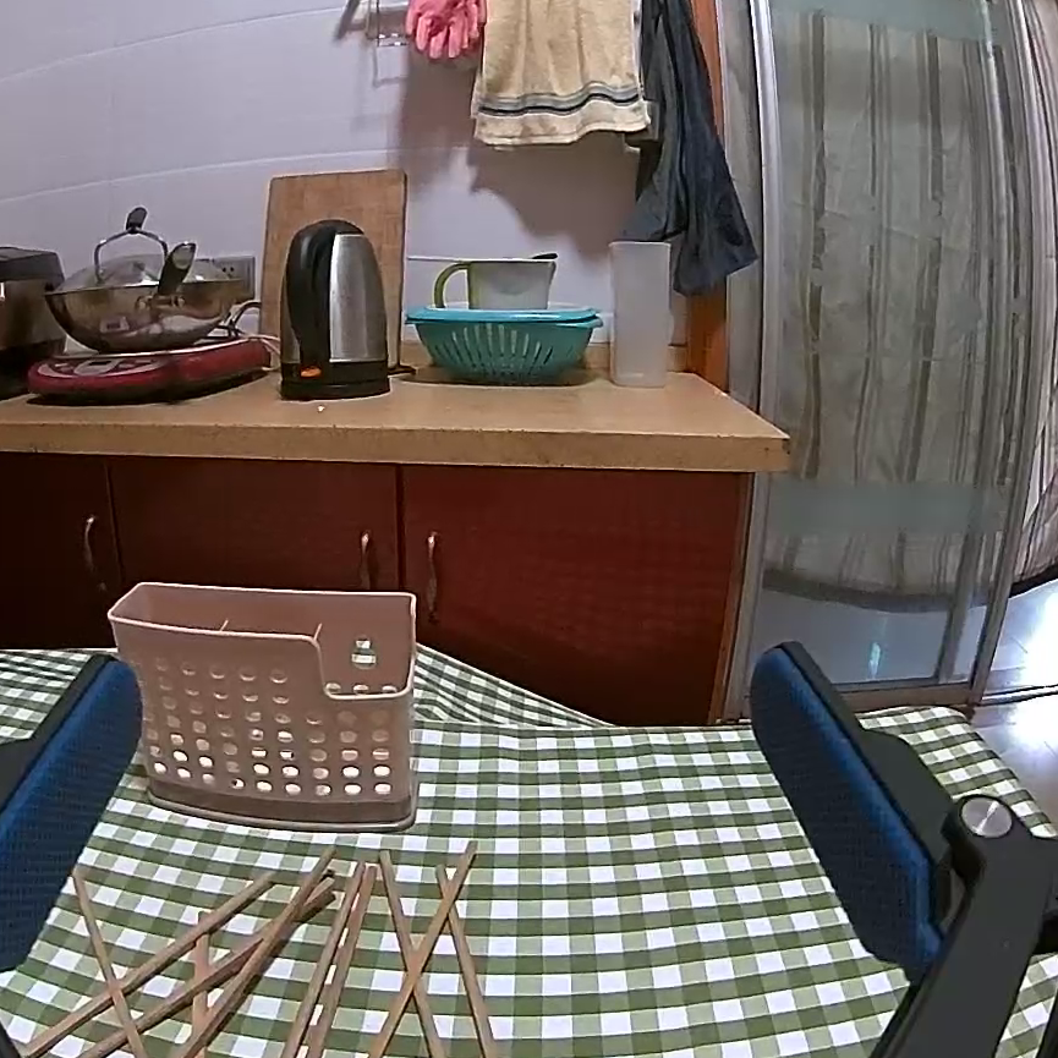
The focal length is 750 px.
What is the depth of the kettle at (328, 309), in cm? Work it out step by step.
Actual span ≈ 13.7 cm
Opposite edges: (281, 309), (384, 309)
Span in the image = 384 − 281 = 103 px
Distance = focal length × actual span ÷ span in the image = 750 × 13.7 ÷ 103 = 99.8 cm
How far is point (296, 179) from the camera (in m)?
1.285
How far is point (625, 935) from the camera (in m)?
0.341
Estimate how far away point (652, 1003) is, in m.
0.290
